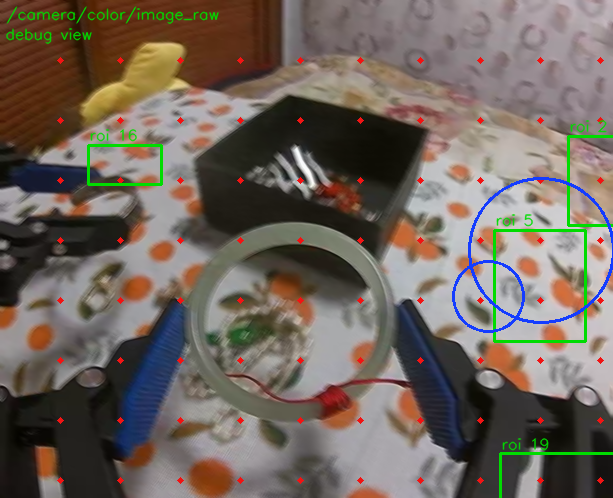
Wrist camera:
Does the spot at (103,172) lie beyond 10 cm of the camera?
Yes
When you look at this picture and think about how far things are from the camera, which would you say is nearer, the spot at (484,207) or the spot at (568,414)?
The spot at (568,414)
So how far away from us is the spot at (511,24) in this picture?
141.0 cm
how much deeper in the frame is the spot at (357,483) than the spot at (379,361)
3.1 cm
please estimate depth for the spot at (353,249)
12.9 cm
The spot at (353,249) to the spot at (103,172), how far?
28.9 cm
